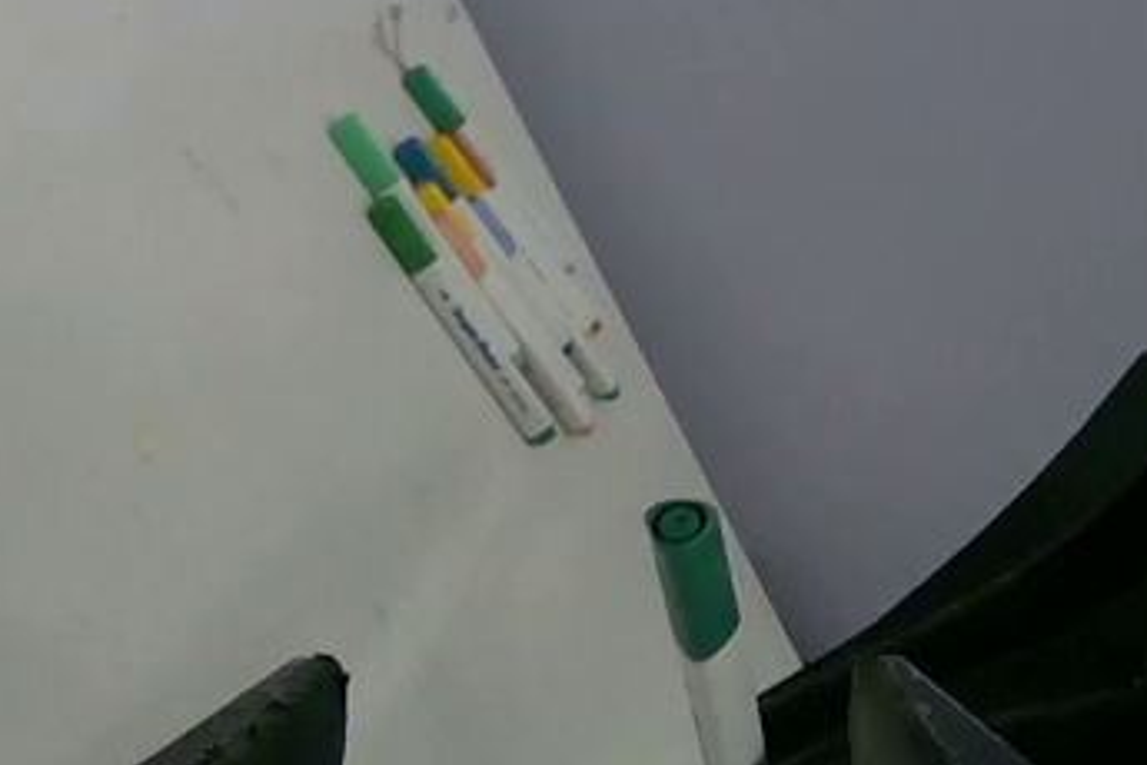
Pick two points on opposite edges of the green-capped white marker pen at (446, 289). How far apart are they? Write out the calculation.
Actual size ≈ 12.2 cm
Edges: (379, 195), (551, 436)
Size in pixels = √((551 − 379)² + (436 − 195)²) = 296 px
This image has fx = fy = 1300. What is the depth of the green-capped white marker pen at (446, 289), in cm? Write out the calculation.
Distance from the camera = focal length × actual size ÷ size in pixels = 1300 × 12.2 ÷ 296 = 53.6 cm
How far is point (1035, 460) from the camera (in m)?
0.73
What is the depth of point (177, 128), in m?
0.41
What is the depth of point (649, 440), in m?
0.67
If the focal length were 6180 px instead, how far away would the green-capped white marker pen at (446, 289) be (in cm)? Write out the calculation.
Distance from the camera = focal length × actual size ÷ size in pixels = 6180 × 12.2 ÷ 296 = 254.7 cm
